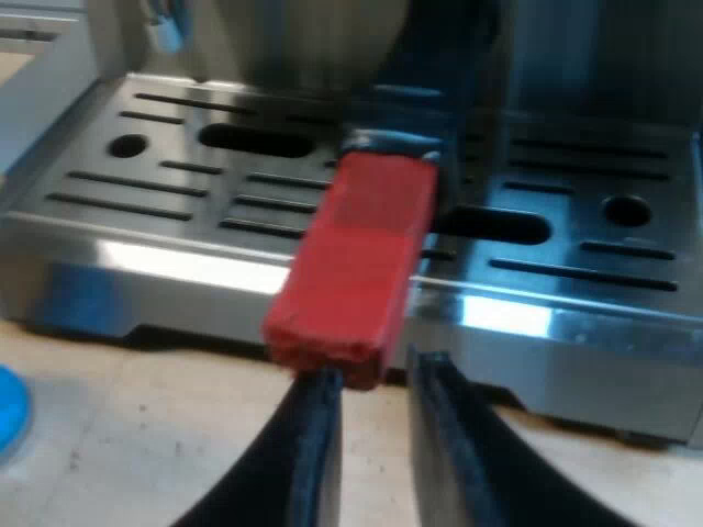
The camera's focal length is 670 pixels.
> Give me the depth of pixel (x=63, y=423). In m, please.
approx. 0.279 m
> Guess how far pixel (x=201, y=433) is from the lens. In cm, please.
approx. 27.3 cm
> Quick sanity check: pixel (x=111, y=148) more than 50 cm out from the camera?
no
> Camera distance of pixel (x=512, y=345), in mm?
approx. 238 mm
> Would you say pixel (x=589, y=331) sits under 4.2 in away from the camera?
no
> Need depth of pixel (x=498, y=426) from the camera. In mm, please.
approx. 93 mm
